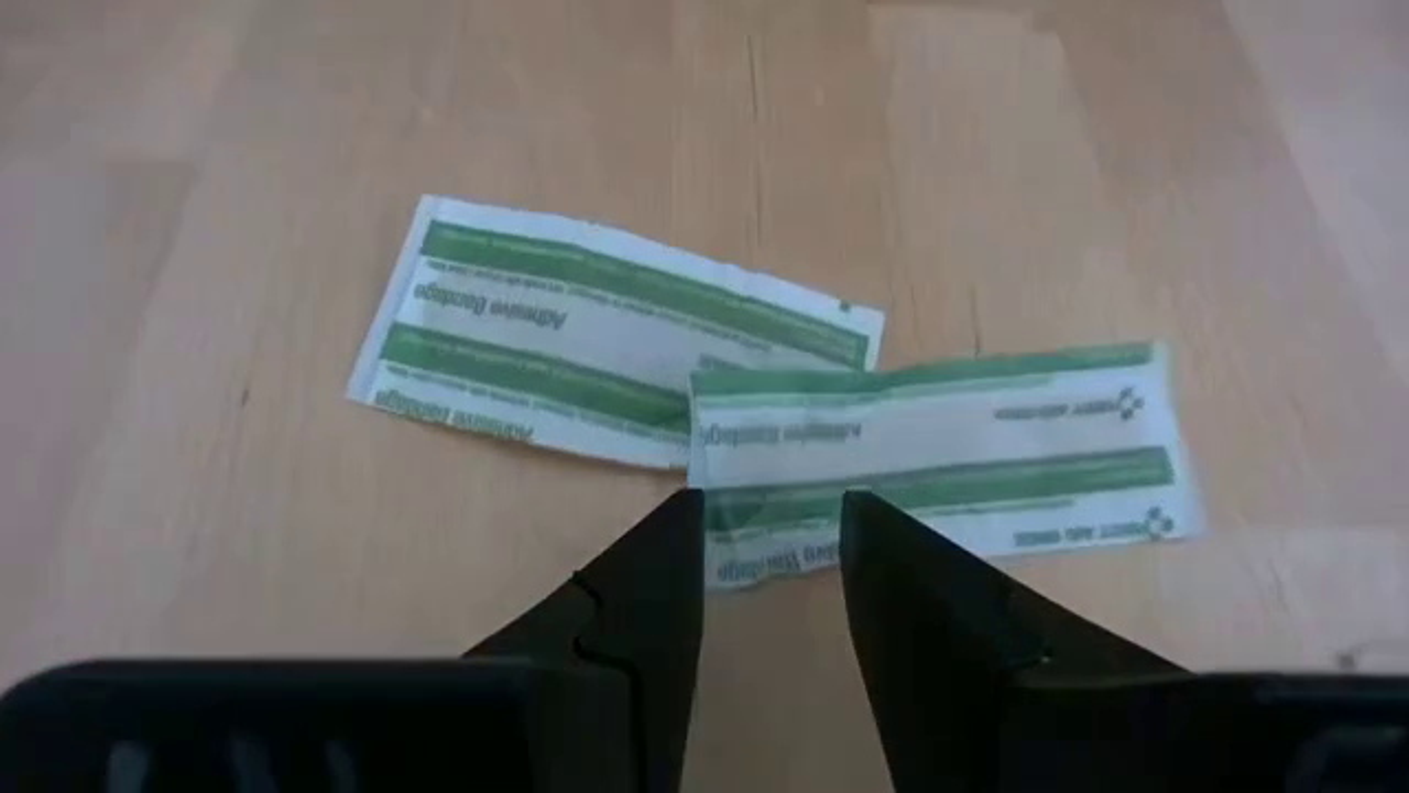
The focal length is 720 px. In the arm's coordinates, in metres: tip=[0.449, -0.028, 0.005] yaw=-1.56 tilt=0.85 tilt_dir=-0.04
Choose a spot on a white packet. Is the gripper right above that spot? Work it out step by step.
White packet: at (551, 322)
Going straight down, the gripper lands at: (774, 533)
Gap right in the picture ≈ -0.038 m
Gap up in the picture ≈ 0.035 m
Picture right, in the arm's axes = (cos(yaw), sin(yaw)) = (cos(-1.56), sin(-1.56)) = (0.011, -1.000)
Picture up, in the arm's axes = (-sin(yaw), cos(yaw)) = (1.000, 0.011)
Move = gap right · picture right + gap up · picture up = -0.038 · (0.011, -1.000) + 0.035 · (1.000, 0.011) = (0.035, 0.038) m
Target = tip + move = (0.449, -0.028) + (0.035, 0.038) = (0.484, 0.010) m
Length of the move = √(0.035² + 0.038²) = 0.052 m
Lined up (within 0.02 m)? 0.052 ≥ 0.02, so no
